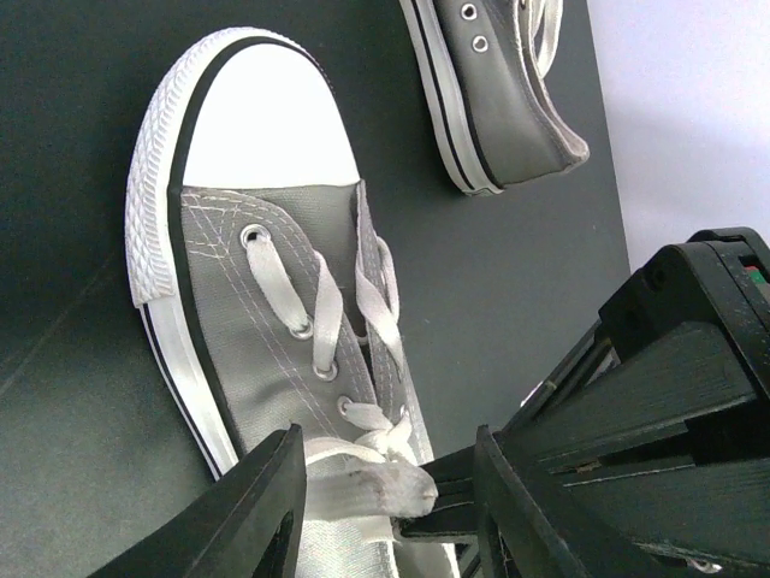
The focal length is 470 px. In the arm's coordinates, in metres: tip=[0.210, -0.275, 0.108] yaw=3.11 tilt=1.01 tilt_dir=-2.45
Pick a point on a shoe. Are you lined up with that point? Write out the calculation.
Shoe: pixel (262, 277)
Spot straight below the gripper: (193, 421)
Gap right in the image ≈ 0.009 m
Gap up in the image ≈ 0.044 m
Image right, in the arm's axes = (cos(yaw), sin(yaw)) = (cos(3.11), sin(3.11)) = (-1.000, 0.032)
Image up, in the arm's axes = (-sin(yaw), cos(yaw)) = (-0.032, -1.000)
Move = gap right × image right + gap up × image up = 0.009 × (-1.000, 0.032) + 0.044 × (-0.032, -1.000) = (-0.010, -0.044) m
New position = tip + move = (0.210, -0.275) + (-0.010, -0.044) = (0.200, -0.319) m
Length of the move = √((-0.010)² + (-0.044)²) = 0.045 m
Lined up (within 0.02 m)? 0.045 ≥ 0.02, so no
